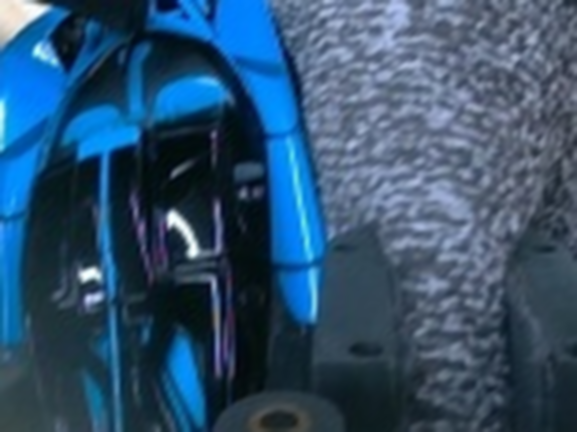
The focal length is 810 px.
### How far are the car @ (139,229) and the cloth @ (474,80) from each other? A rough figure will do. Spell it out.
sixty-four millimetres

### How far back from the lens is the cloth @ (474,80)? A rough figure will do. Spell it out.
eighty-three millimetres

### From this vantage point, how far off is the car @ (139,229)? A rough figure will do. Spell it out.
one hundred twenty-nine millimetres

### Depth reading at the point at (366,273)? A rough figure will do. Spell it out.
seventy-seven millimetres

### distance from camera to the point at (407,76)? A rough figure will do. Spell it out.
eighty-four millimetres

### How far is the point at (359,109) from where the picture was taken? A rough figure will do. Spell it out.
eighty-eight millimetres

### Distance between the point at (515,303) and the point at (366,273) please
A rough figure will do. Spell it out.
fourteen millimetres

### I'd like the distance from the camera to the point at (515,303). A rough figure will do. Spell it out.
seventy-three millimetres

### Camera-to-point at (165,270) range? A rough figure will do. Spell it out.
one hundred twenty-five millimetres

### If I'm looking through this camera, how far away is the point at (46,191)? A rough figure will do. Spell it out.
one hundred forty-five millimetres

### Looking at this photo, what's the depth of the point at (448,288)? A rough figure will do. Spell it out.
seventy-six millimetres

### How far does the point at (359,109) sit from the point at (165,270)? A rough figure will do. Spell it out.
forty-nine millimetres

